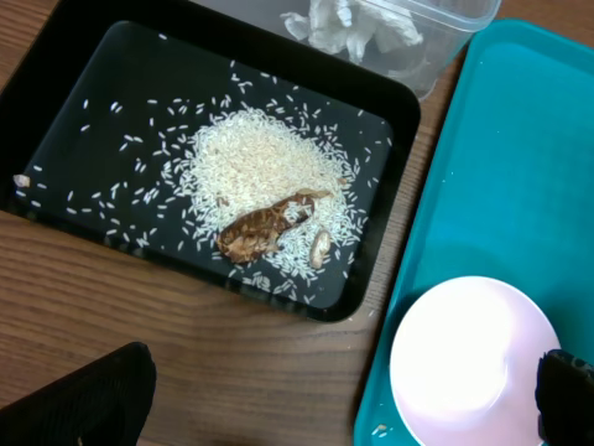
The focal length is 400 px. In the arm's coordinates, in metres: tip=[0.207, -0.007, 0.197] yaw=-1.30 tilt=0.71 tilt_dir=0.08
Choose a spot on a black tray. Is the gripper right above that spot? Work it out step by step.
Black tray: pixel (130, 51)
Going straight down, the gripper lands at: (299, 335)
Error right in the image ≈ -0.144 m
Error up in the image ≈ 0.215 m
Image right, in the arm's axes = (cos(yaw), sin(yaw)) = (cos(-1.30), sin(-1.30)) = (0.267, -0.964)
Image up, in the arm's axes = (-sin(yaw), cos(yaw)) = (0.964, 0.267)
Move = error right × image right + error up × image up = -0.144 × (0.267, -0.964) + 0.215 × (0.964, 0.267) = (0.169, 0.196) m
Target = tip + move = (0.207, -0.007) + (0.169, 0.196) = (0.376, 0.189) m
Distance to move = √(0.169² + 0.196²) = 0.259 m
Lined up (within 0.02 m)? 0.259 ≥ 0.02, so no
